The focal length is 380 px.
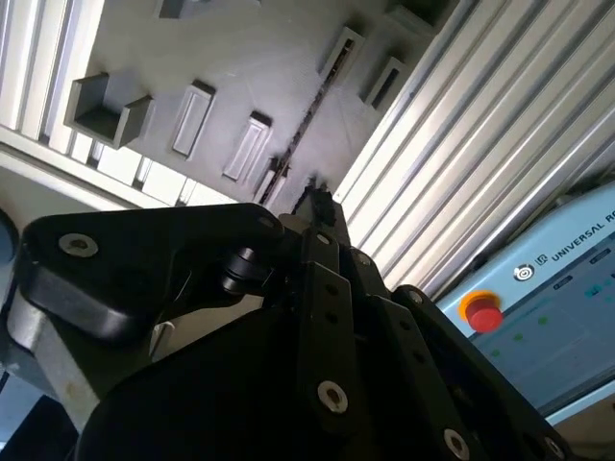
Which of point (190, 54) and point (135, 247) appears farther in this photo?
point (190, 54)

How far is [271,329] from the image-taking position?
84 mm

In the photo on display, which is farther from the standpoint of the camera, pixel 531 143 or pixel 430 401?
pixel 531 143

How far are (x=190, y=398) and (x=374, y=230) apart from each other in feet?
0.98

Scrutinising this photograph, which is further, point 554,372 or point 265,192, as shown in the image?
point 554,372

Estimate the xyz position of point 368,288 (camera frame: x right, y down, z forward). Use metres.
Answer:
(0.018, 0.017, 0.109)

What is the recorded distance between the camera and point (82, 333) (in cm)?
6.9

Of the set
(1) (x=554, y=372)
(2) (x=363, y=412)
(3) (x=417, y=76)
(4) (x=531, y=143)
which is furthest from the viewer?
(1) (x=554, y=372)

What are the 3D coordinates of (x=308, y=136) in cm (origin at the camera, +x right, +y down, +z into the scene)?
(0.2, -7.3, 29.7)

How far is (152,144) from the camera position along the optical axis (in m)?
0.30

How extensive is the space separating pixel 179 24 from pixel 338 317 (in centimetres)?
25.7

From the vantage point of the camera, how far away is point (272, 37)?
263mm

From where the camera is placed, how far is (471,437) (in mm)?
65

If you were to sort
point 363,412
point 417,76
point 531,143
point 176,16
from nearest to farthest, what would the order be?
1. point 363,412
2. point 176,16
3. point 417,76
4. point 531,143

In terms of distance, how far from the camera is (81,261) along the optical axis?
0.07 m

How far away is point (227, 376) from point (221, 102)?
254mm

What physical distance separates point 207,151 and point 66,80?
0.380 ft

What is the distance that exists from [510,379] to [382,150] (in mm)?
285

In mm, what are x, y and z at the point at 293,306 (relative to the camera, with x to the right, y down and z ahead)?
(-3, 18, 91)

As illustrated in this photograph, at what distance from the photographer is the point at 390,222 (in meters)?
0.34

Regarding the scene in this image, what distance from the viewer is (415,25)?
228 millimetres

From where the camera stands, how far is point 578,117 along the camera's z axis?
0.966 feet

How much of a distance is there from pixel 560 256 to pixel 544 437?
29.3 centimetres
